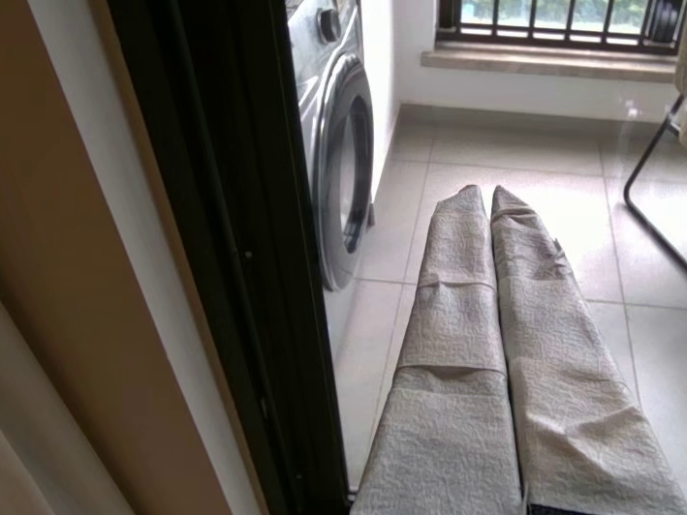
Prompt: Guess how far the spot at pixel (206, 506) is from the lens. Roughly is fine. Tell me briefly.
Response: From the lens, the spot at pixel (206, 506) is about 0.9 metres away.

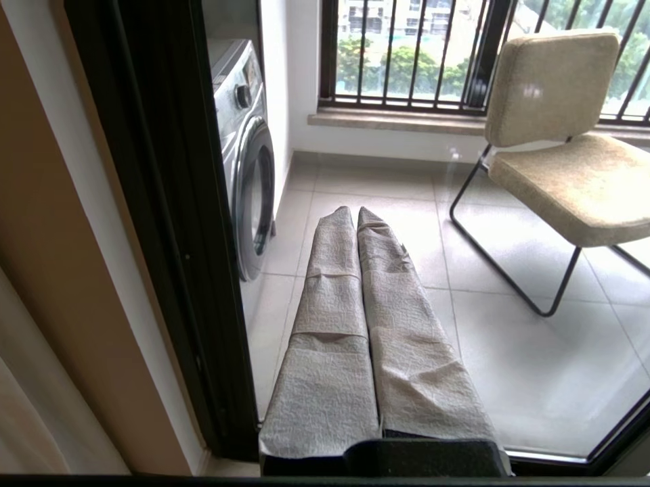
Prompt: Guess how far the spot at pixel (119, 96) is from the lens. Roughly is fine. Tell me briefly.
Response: From the lens, the spot at pixel (119, 96) is about 0.5 metres away.

